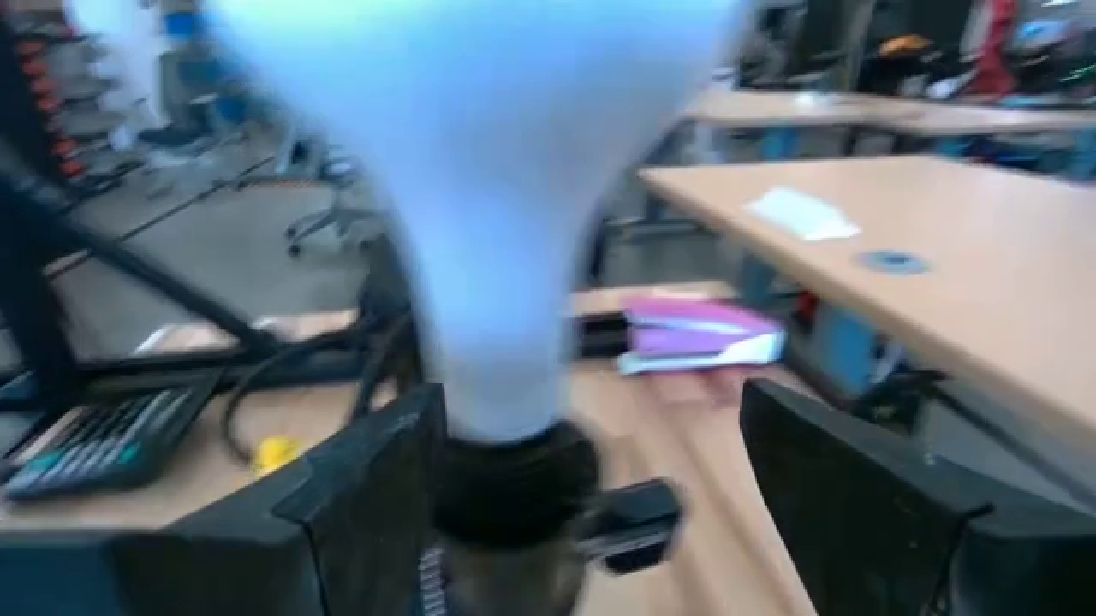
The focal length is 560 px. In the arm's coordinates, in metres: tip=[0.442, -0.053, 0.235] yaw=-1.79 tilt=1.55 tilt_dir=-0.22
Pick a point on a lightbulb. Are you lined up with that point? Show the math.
Lightbulb: pixel (488, 206)
Where the gripper would land if lowered vertically: below the image
Error right in the image ~ -0.020 m
Error up in the image ~ 0.011 m
Image right, in the arm's axes = (cos(yaw), sin(yaw)) = (cos(-1.79), sin(-1.79)) = (-0.217, -0.976)
Image up, in the arm's axes = (-sin(yaw), cos(yaw)) = (0.976, -0.217)
Move = error right * image right + error up * image up = -0.020 * (-0.217, -0.976) + 0.011 * (0.976, -0.217) = (0.015, 0.017) m
New position = tip + move = (0.442, -0.053) + (0.015, 0.017) = (0.457, -0.036) m
Length of the move = sqrt(0.015**2 + 0.017**2) = 0.023 m
Lined up (within 0.02 m)? 0.023 >= 0.02, so no
